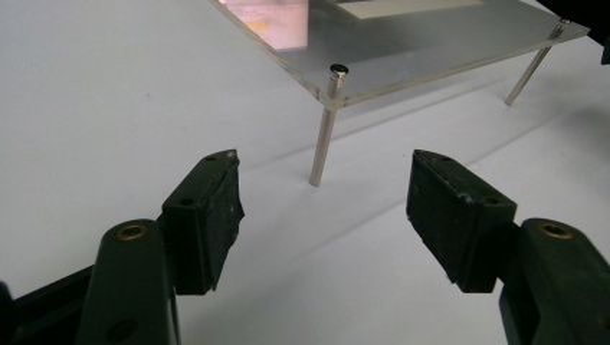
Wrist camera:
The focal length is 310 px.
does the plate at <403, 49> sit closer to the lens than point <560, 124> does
Yes.
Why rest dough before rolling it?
Resting lets the gluten relax, so the dough rolls out more easily without springing back.
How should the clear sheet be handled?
Hold it gently by its edges and keep it level so it doesn't get scratched or tip over.
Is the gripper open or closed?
The gripper is open, with a wide gap between its two black jaws.
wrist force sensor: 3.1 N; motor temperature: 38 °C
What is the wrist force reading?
3.1 N
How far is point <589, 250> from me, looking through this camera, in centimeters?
6.3
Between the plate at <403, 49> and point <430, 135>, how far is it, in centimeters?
8.4
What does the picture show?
Two black gripper jaws are in front of a clear sheet held up by thin metal legs on a pale surface.
